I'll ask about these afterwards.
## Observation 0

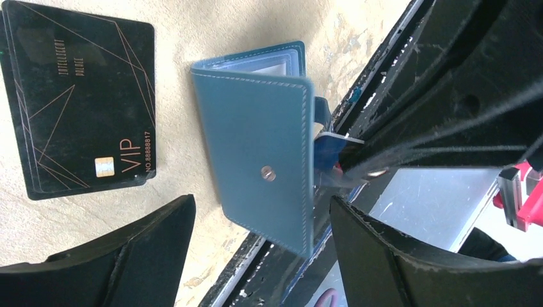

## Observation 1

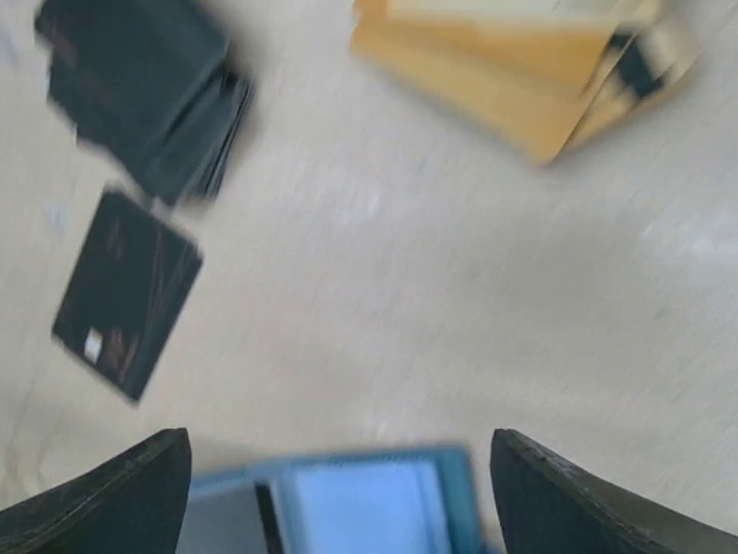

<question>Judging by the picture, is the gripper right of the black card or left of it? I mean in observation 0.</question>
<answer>right</answer>
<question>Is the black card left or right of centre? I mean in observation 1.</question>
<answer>left</answer>
